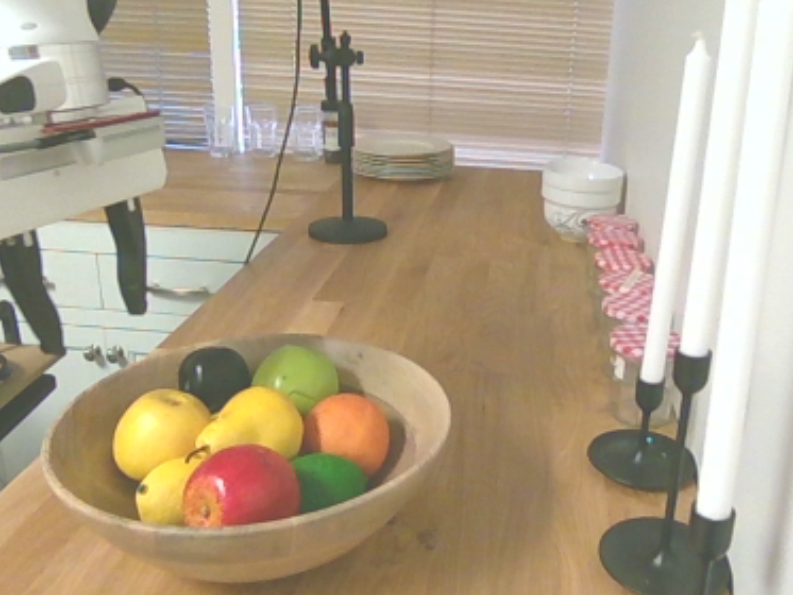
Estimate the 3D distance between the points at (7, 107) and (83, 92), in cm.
5.8
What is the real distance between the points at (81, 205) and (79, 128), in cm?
5.8
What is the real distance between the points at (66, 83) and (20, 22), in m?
0.047
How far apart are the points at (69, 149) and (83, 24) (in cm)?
9.2
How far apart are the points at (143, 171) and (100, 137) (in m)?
0.049
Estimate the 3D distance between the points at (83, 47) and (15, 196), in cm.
11.5
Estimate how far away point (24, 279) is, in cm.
58.7
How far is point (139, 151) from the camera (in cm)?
67.5
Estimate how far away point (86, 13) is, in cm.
59.4
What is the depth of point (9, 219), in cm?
56.0
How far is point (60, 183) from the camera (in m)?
0.600
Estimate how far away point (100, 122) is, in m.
0.635
